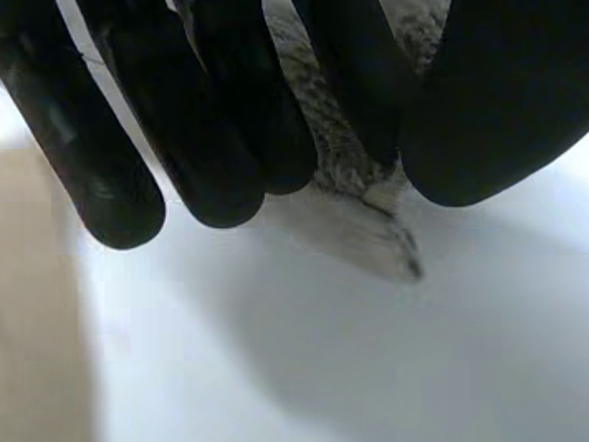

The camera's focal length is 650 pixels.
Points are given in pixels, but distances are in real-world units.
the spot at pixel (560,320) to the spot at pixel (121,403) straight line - 139 mm
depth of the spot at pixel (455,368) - 191 mm
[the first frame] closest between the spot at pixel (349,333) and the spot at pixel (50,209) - the spot at pixel (349,333)
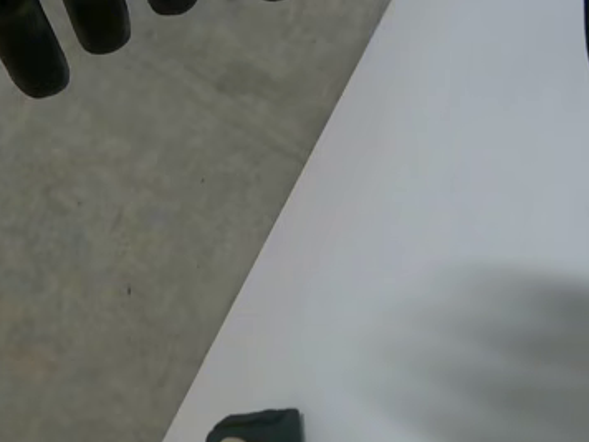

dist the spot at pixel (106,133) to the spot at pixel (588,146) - 456 mm
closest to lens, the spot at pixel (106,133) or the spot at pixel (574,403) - the spot at pixel (574,403)
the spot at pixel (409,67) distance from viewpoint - 562 mm
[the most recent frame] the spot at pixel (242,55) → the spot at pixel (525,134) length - 387 mm
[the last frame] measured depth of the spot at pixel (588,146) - 303 mm
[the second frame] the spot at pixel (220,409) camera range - 542 mm
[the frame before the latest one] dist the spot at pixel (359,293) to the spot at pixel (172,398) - 68 mm
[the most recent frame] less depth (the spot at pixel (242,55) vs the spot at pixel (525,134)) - the spot at pixel (525,134)
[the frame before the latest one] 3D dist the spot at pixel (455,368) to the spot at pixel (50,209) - 163 mm
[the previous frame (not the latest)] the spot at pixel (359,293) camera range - 205 mm
